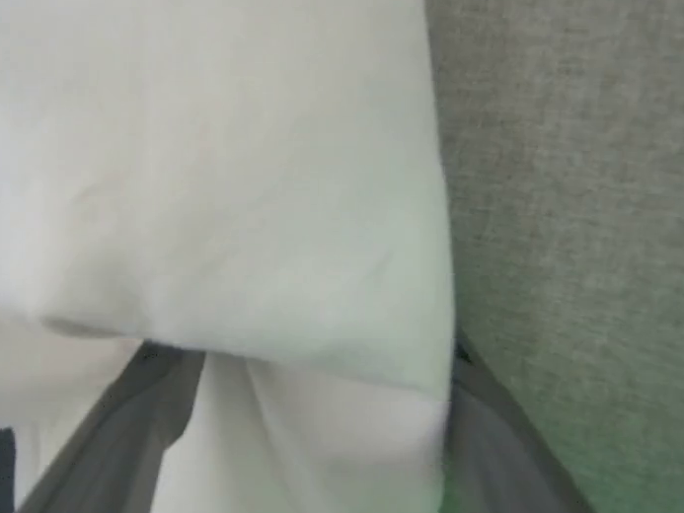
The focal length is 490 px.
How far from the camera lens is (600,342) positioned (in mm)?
85

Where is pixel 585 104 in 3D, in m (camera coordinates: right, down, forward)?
(0.043, -0.027, 0.086)

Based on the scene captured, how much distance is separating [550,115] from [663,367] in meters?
0.046

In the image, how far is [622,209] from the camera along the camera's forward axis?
84mm

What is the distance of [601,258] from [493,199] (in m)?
0.021

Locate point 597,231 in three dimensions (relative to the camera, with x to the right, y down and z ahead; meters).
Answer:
(0.043, -0.004, 0.085)

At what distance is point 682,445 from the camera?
0.265 feet

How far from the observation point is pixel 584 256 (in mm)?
86

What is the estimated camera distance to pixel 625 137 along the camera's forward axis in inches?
3.31

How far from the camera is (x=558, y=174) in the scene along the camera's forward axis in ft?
0.290

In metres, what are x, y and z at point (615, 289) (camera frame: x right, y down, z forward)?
(0.045, 0.005, 0.084)

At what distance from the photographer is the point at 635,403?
3.28 inches

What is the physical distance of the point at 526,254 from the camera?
9.0 cm

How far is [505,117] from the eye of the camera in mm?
92
